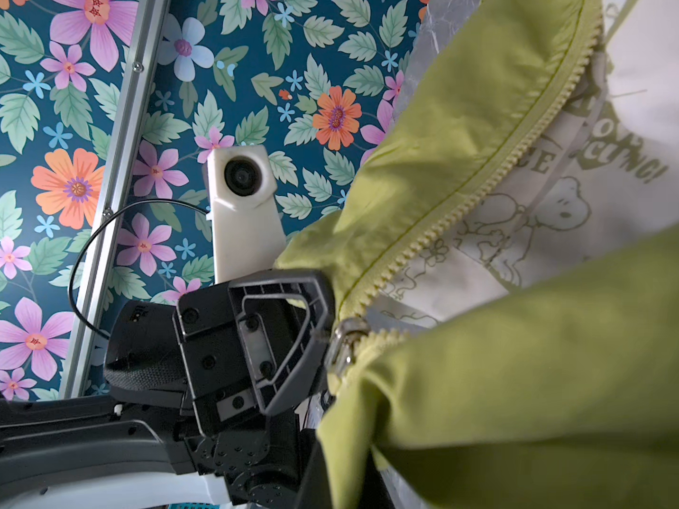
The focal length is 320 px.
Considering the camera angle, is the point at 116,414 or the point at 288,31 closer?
the point at 116,414

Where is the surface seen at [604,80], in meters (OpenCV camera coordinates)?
(0.119, -0.074, 0.143)

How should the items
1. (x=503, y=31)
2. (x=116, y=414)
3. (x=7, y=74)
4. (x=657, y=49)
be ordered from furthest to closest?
(x=7, y=74)
(x=116, y=414)
(x=503, y=31)
(x=657, y=49)

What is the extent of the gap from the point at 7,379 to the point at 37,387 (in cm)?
4.3

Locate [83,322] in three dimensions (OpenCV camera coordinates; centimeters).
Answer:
(-42.6, 10.6, 52.7)

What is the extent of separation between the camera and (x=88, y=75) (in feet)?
1.51

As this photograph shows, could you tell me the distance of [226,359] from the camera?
6.54 inches

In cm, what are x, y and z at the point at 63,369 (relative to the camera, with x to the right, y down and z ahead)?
(-47.9, 18.7, 55.2)

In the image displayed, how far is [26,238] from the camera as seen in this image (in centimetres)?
49.5

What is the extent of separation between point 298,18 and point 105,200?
0.41 m

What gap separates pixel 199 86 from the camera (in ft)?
1.67

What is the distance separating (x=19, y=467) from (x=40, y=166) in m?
0.42

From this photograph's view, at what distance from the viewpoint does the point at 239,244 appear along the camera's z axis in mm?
195

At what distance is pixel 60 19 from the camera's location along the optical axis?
436 mm

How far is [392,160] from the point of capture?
0.15m

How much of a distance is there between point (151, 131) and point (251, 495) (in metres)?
0.50

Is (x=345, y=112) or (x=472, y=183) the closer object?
(x=472, y=183)

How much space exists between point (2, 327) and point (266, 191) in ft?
2.03

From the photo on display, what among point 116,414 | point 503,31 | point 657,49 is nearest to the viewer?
point 657,49

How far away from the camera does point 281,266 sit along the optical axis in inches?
5.92

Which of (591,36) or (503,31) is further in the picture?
(503,31)

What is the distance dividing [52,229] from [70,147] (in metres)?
0.13

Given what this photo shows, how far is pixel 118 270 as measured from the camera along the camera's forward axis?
0.55 meters
